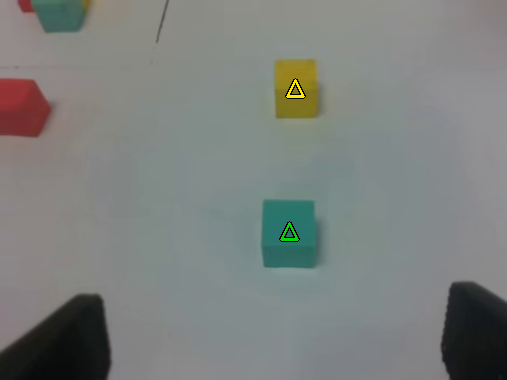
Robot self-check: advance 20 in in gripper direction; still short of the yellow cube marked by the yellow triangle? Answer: No
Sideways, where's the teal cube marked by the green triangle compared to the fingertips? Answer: It's 1.2 in right.
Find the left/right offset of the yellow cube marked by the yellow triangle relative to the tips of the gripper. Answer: 1.8 in right, more or less.
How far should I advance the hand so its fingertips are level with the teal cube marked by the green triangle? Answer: Roughly 8.7 in ahead of the tips.
